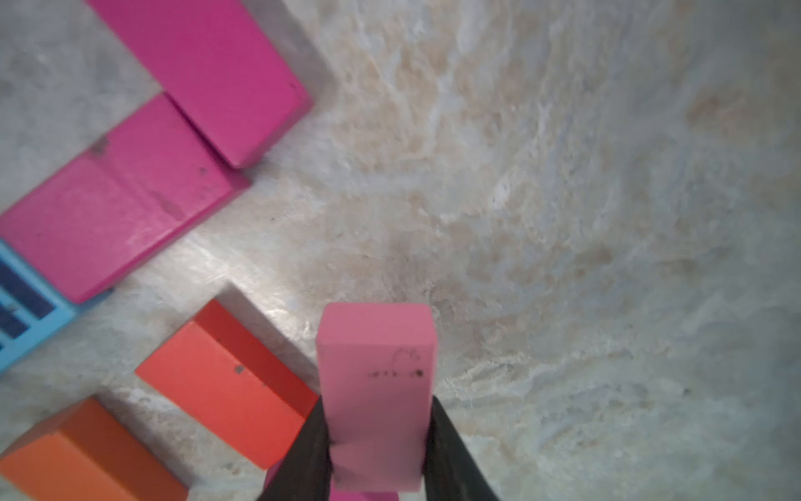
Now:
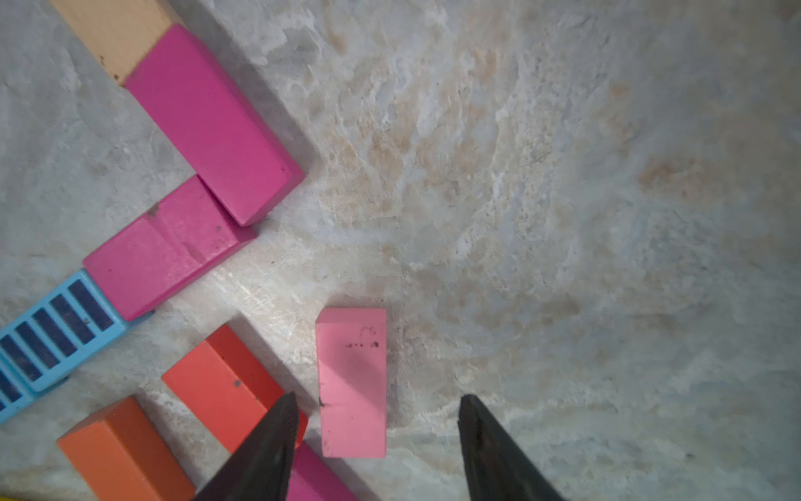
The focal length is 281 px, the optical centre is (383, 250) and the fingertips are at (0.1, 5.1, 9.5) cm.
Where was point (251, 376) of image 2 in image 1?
[254, 358]
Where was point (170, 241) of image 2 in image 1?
[131, 190]
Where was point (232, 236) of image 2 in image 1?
[224, 181]
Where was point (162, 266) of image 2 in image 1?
[122, 227]
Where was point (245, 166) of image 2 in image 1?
[236, 80]
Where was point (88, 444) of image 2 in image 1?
[41, 463]
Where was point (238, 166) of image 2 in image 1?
[225, 80]
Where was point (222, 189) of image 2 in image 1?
[204, 115]
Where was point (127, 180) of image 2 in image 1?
[48, 104]
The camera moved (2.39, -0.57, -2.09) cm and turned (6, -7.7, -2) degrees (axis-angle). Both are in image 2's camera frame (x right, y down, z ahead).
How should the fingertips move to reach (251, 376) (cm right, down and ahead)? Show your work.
Match in image 1: (254, 358)
Lens distortion: small
Without the rotation = (254, 358) rotated by (-6, 7.7, 2) degrees = (289, 383)
Disparity in x = 289 - 251 = 38 px
Pixels from centre = 289 - 383 = -94 px
Depth = (focal length * move right - pixels from centre * move ahead) / disparity = (281 * 2.39 - (-94) * (-2.09)) / 38 = (671.59 - 196.46) / 38 = 475.13 / 38 = 12.5 cm
Right of the camera: about -5.8 cm
Down from the camera: about 5.2 cm
From the fingertips = (right, down, depth) - fingertips = (-5.8, 5.2, 12.5) - (0.1, 5.1, 9.5) = (-5.9, 0.1, 3.0) cm
Is that point where the fingertips would close? no
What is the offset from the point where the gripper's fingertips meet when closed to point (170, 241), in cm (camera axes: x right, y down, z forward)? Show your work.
Match in image 1: (131, 190)
Lens distortion: small
Without the rotation = (131, 190) rotated by (-6, 7.7, 2) degrees = (197, 218)
Disparity in x = 197 - 170 = 27 px
Pixels from centre = 197 - 383 = -186 px
Depth = (focal length * move right - pixels from centre * move ahead) / disparity = (281 * 2.39 - (-186) * (-2.09)) / 27 = (671.59 - 388.74) / 27 = 282.85 / 27 = 10.5 cm
Right of the camera = (x - centre x) * depth / focal length = (170 - 383) * 10.5 / 281 = -8.0 cm
Down from the camera = (y - centre y) * depth / focal length = (241 - 250) * 10.5 / 281 = -0.3 cm
From the fingertips = (right, down, depth) - fingertips = (-8.0, -0.3, 10.5) - (0.1, 5.1, 9.5) = (-8.1, -5.4, 1.0) cm
Is that point where the fingertips would close? no
